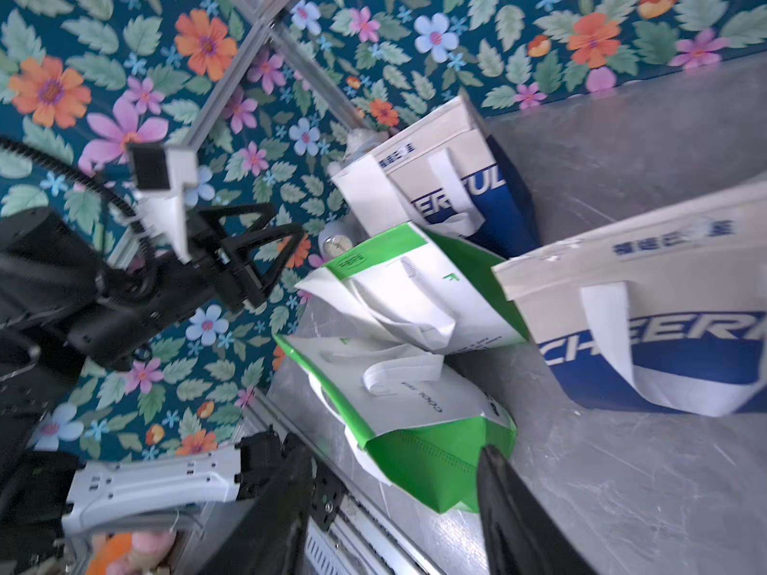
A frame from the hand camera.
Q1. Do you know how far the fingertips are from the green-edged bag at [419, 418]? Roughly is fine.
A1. 20 centimetres

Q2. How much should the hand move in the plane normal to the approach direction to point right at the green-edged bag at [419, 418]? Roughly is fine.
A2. right by 3 centimetres and down by 14 centimetres

